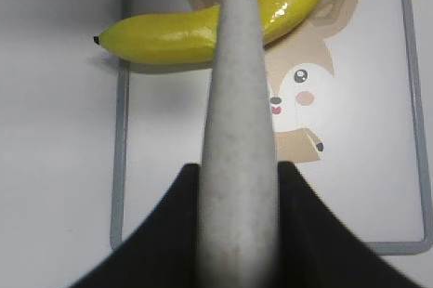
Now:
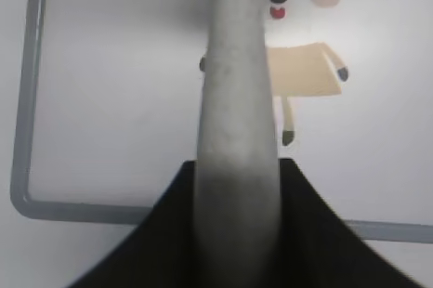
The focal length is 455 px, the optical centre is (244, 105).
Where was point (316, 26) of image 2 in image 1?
[301, 117]
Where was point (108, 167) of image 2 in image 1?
hidden
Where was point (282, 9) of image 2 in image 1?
[278, 108]
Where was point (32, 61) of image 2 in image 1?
[120, 150]
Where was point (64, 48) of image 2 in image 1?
[141, 140]
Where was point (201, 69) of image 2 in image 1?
hidden
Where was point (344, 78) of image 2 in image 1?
[321, 149]
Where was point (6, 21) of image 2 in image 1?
[100, 125]
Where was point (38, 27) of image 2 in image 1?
[123, 127]
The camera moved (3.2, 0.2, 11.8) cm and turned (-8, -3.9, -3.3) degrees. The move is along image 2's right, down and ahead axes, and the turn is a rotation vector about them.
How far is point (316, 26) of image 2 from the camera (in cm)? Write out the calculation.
In image 1: (301, 117)
Lens distortion: small
With the camera's turn undone = (301, 117) rotated by (8, 3.9, 3.3) degrees = (334, 57)
Parallax in y = 57 - 26 = 31 px
Pixels from centre = 57 - 105 = -48 px
Depth = (focal length * move down - pixels from centre * move ahead) / parallax = (455 * 0.2 - (-48) * 11.8) / 31 = (91 - (-566.4)) / 31 = 657.4 / 31 = 21.2 cm
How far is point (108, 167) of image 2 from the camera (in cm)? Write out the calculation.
In image 1: hidden, so can't triangulate
Estimated depth: about 20.5 cm
